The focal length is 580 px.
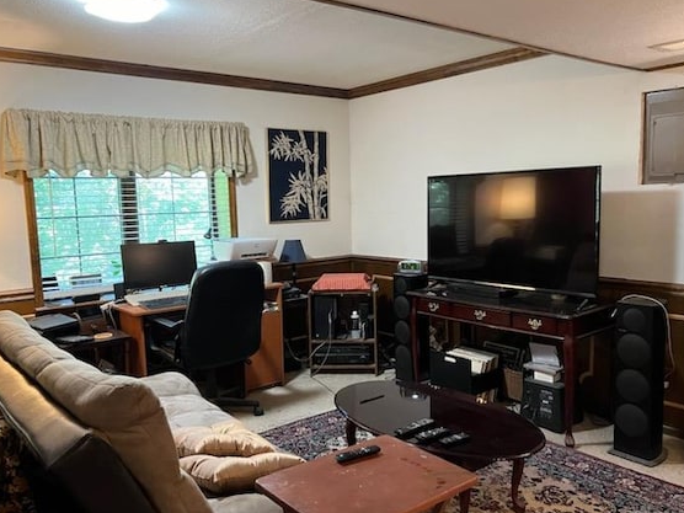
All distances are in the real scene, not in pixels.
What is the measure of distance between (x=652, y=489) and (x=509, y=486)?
69 cm

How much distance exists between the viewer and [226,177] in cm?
483

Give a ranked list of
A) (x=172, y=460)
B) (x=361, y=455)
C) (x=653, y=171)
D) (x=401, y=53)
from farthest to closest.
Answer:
(x=401, y=53)
(x=653, y=171)
(x=361, y=455)
(x=172, y=460)

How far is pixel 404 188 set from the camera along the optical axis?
501 cm

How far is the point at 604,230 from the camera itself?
366 cm

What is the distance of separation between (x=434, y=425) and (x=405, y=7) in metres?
1.77

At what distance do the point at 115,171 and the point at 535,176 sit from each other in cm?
291

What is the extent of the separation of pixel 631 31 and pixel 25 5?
288 cm

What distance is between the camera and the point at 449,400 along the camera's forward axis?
2.97 m

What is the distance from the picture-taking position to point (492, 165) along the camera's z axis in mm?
4304

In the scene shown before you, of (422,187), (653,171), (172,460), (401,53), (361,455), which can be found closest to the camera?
(172,460)

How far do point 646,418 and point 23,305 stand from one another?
12.7ft

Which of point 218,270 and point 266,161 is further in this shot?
point 266,161

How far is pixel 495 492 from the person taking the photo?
2804mm

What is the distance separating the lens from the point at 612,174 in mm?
3612

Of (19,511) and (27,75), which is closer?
(19,511)

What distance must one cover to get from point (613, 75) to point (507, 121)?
2.60ft

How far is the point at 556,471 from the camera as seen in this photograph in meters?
3.01

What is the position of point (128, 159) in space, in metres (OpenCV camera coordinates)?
(-1.56, -0.71, 4.24)

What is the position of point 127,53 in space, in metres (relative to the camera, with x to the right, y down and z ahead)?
(-1.46, -1.38, 3.95)

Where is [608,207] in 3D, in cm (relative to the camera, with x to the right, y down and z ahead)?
(168, -31, 363)

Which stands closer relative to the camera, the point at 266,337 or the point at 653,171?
the point at 653,171

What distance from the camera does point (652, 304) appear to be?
3.05 meters
